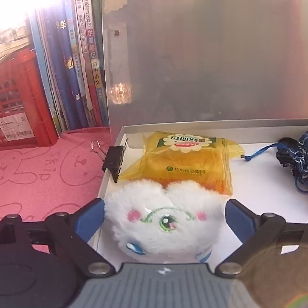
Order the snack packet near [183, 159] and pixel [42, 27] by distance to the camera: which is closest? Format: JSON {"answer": "snack packet near [183, 159]"}
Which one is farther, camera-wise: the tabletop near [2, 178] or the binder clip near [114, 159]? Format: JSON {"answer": "tabletop"}
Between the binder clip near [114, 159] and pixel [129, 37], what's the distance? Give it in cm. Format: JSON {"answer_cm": 14.5}
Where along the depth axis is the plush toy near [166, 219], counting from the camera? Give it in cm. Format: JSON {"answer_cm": 14.3}
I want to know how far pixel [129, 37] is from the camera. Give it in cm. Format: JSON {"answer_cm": 23.7}
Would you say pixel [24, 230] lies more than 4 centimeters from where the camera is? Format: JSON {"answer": true}
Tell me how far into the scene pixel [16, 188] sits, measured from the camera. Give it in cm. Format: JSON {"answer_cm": 23.8}
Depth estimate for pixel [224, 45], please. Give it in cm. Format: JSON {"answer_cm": 23.9}
